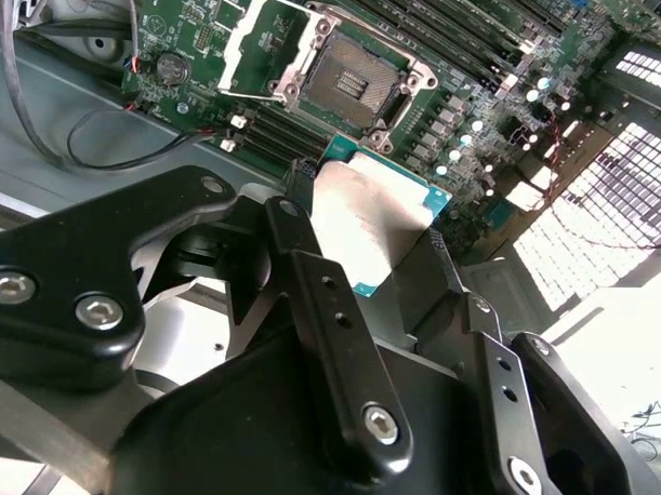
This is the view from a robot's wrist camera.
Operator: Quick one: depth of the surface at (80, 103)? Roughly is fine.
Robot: Somewhere near 0.28 metres.
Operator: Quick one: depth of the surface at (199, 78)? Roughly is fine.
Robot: Somewhere near 0.30 metres.
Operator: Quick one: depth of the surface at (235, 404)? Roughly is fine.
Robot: Somewhere near 0.06 metres.
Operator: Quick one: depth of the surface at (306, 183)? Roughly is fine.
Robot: Somewhere near 0.14 metres.
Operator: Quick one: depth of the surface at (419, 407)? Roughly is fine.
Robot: Somewhere near 0.08 metres.
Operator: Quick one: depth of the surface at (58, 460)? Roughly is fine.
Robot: Somewhere near 0.06 metres.
